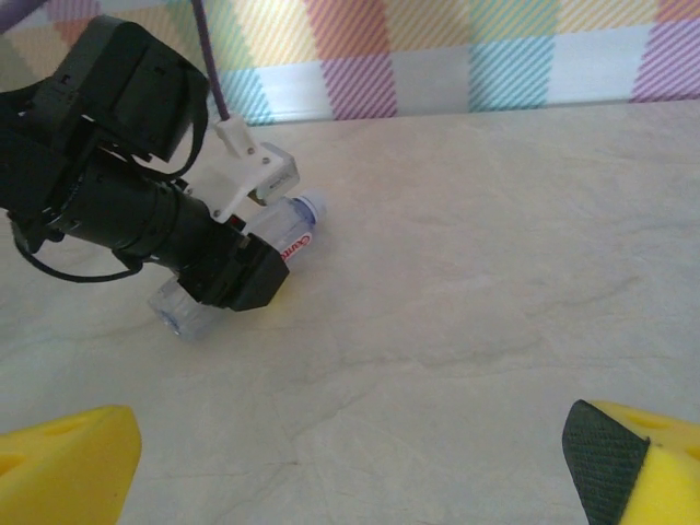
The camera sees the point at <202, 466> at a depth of 31.2 cm.
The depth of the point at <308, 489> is 28.7 cm.
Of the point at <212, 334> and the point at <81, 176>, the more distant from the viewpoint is the point at <212, 334>.
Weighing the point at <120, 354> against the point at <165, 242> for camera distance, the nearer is the point at <165, 242>.
